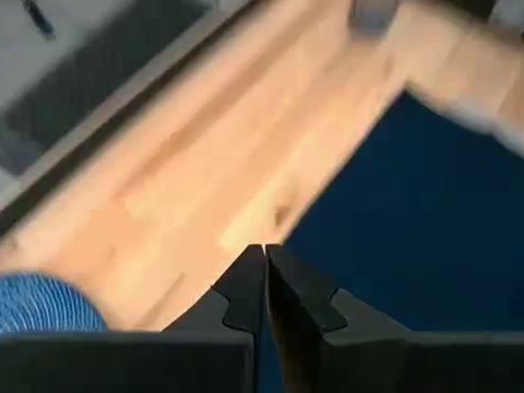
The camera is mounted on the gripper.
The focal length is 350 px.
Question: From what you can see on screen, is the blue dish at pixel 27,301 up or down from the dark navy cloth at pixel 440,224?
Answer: Down.

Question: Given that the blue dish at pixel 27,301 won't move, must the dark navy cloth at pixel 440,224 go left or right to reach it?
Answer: Left.

